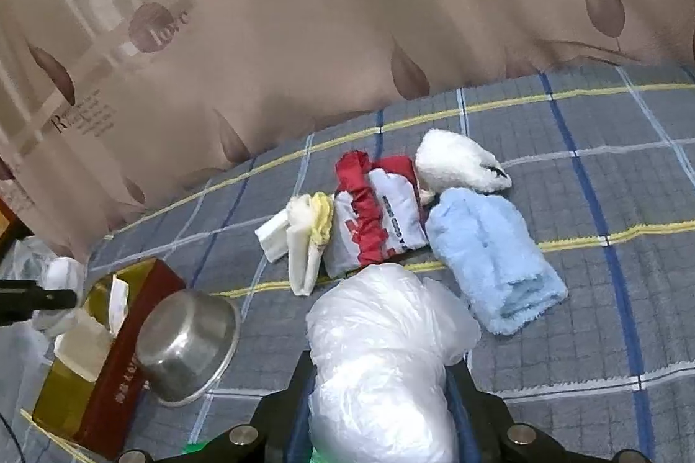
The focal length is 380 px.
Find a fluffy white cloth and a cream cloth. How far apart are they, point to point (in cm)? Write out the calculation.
Fluffy white cloth: pixel (457, 162), depth: about 29.2 cm
Cream cloth: pixel (301, 233), depth: about 29.2 cm
Gap across the image: about 13.5 cm
Depth gap = 29.2 - 29.2 = 0.0 cm
Distance = sqrt(gap across the image^2 + depth gap^2) = sqrt(13.5^2 + 0.0^2) = 13.5 cm
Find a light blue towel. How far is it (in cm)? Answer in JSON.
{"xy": [497, 258], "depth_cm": 22.2}
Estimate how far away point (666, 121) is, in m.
0.287
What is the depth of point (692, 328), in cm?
17.0
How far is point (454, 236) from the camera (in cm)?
25.2
